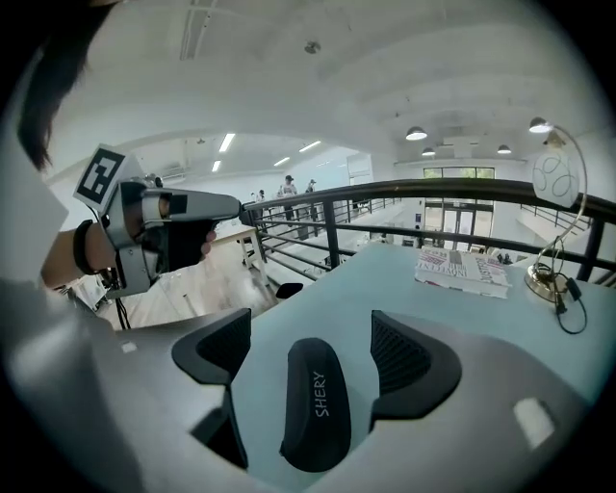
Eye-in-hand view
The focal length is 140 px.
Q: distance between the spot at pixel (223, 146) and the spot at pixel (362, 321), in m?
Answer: 4.658 meters
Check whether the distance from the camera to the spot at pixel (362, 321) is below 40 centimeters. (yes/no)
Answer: Yes
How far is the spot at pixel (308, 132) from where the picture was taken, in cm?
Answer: 238.9 centimeters
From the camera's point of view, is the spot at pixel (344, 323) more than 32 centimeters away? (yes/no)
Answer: No
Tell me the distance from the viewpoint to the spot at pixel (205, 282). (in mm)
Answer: 1952 millimeters
